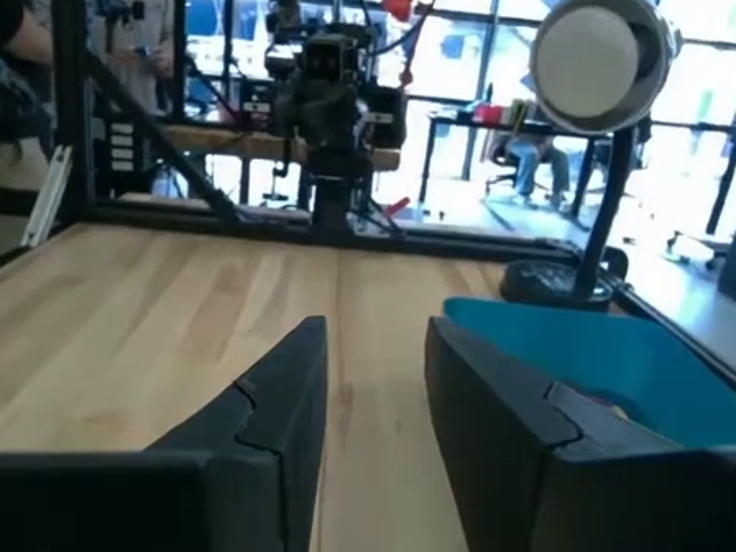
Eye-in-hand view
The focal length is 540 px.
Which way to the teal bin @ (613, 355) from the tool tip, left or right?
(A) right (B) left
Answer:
(A)
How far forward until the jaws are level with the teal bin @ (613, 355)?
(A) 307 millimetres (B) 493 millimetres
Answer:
(A)
